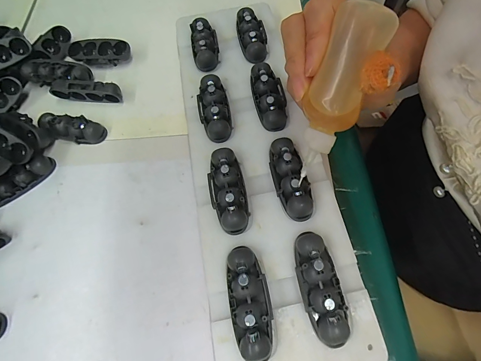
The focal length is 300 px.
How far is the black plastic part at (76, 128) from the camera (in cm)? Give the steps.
Opposite edges: (37, 126), (107, 132)
Real span: about 6.4 cm
Apparent span = sqrt((107 - 37)^2 + (132 - 126)^2) = 70 px
Distance = focal length * real span / apparent span = 300 * 6.4 / 70 = 27.4 cm
